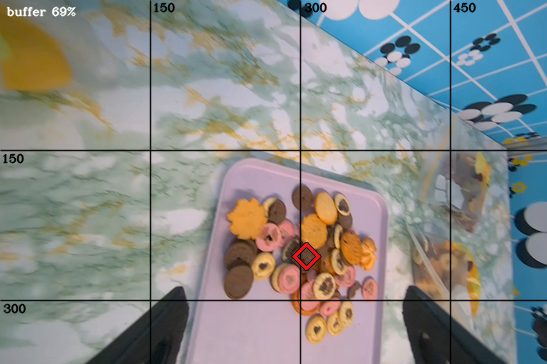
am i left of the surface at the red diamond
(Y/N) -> Y
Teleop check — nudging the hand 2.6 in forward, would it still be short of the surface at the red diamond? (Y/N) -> Y
